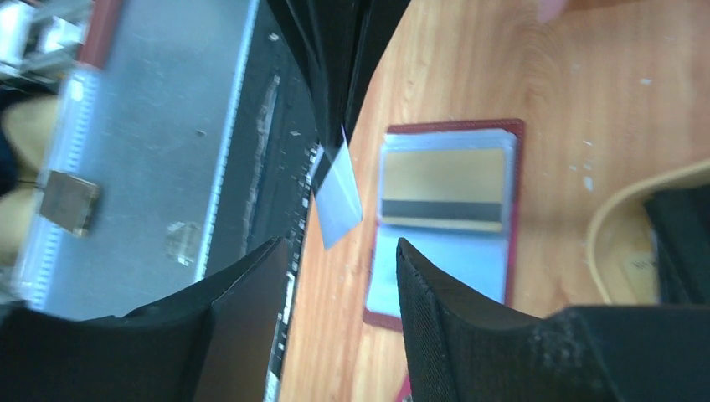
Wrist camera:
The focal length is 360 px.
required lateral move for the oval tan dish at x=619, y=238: Right
